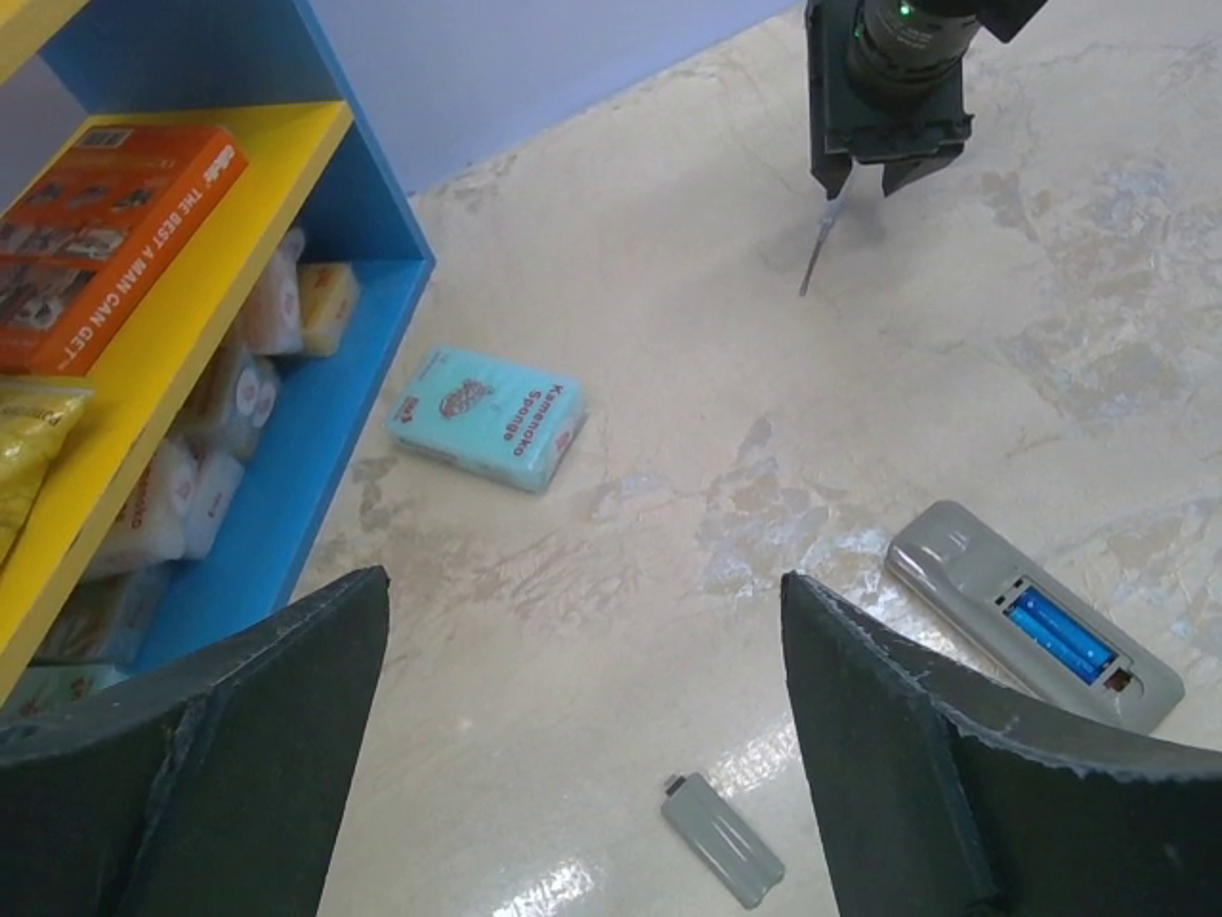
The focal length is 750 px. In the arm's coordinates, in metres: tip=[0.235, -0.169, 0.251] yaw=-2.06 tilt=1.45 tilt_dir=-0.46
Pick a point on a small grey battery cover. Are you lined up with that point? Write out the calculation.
Small grey battery cover: pixel (697, 812)
Where the gripper would land if lowered vertically: (699, 804)
Error right in the picture ≈ -0.002 m
Error up in the picture ≈ -0.003 m
Picture right, in the arm's axes = (cos(yaw), sin(yaw)) = (cos(-2.06), sin(-2.06)) = (-0.470, -0.883)
Picture up, in the arm's axes = (-sin(yaw), cos(yaw)) = (0.883, -0.470)
Move = error right * picture right + error up * picture up = -0.002 * (-0.470, -0.883) + (-0.003) * (0.883, -0.470) = (-0.002, 0.003) m
Target = tip + move = (0.235, -0.169) + (-0.002, 0.003) = (0.233, -0.166) m
Distance to move = sqrt((-0.002)^2 + 0.003^2) = 0.004 m
Lined up (within 0.02 m)? 0.004 < 0.02, so yes
